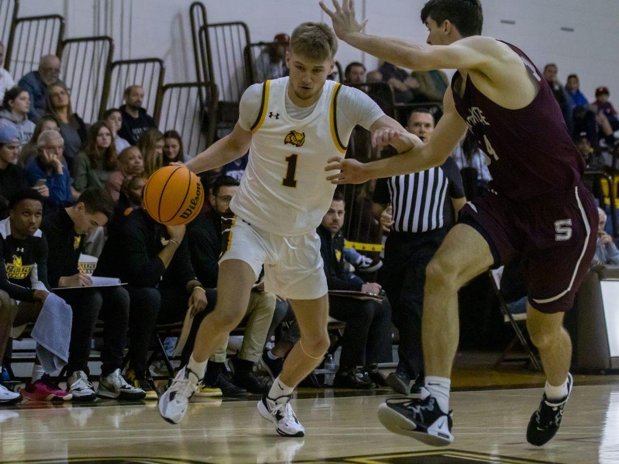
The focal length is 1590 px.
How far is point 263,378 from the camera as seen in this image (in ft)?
40.2

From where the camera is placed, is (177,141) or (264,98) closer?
(264,98)

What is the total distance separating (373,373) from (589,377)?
2.14 metres

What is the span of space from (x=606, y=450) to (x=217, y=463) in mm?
1746

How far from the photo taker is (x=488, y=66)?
6.53 metres

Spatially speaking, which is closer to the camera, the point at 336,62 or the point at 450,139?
the point at 450,139

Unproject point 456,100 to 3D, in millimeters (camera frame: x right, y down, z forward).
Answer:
(648, -582, 7006)

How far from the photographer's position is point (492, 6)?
2503cm

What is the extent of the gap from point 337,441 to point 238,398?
151 inches

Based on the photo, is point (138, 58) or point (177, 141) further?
point (138, 58)

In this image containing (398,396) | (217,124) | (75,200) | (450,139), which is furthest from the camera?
(217,124)

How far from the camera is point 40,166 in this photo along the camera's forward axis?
13550mm

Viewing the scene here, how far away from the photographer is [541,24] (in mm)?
26037

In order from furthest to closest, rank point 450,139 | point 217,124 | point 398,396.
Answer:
1. point 217,124
2. point 398,396
3. point 450,139

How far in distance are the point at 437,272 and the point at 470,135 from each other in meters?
13.5

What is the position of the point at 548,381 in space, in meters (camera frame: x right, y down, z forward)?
(1.09, 0.68, 7.25)

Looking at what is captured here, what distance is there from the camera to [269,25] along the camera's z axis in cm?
2149

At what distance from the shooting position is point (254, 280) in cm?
753

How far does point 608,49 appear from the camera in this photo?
27568mm

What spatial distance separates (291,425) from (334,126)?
147cm

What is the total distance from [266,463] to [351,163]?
155 cm

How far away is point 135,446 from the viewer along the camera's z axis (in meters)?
7.09

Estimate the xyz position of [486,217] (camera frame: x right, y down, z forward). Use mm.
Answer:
(755, -63, 6767)
